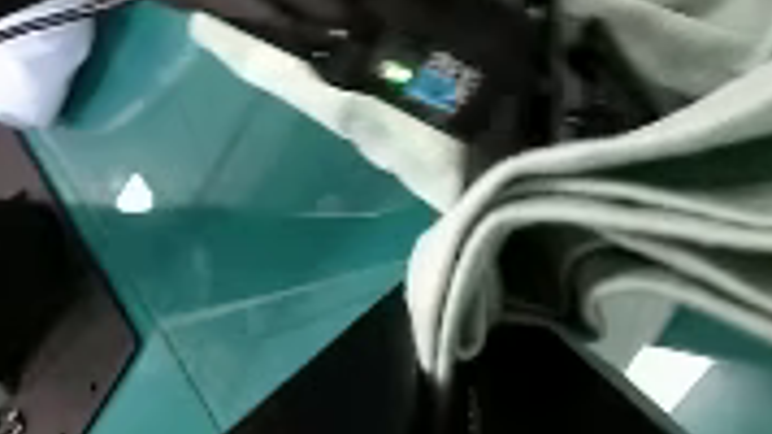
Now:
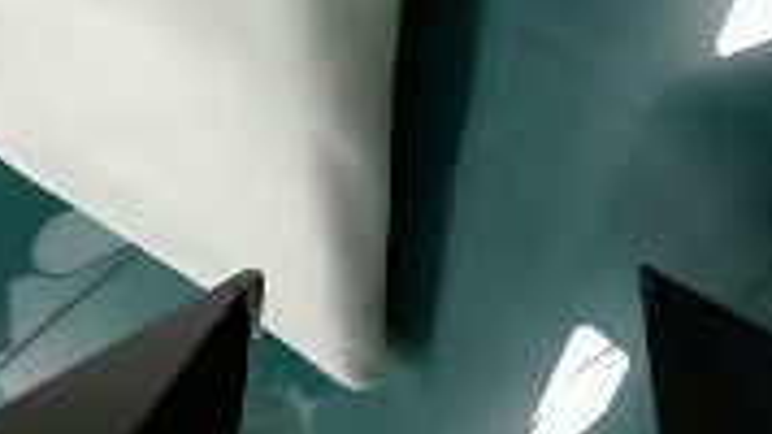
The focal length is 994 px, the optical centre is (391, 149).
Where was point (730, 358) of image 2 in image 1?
on the gripper
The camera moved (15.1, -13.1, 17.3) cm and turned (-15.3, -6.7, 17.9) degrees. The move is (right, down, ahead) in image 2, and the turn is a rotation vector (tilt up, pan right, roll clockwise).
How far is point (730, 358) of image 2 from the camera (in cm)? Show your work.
Same point in image 1: it moves with the camera, so can't triangulate
Estimated depth ≈ 13.8 cm
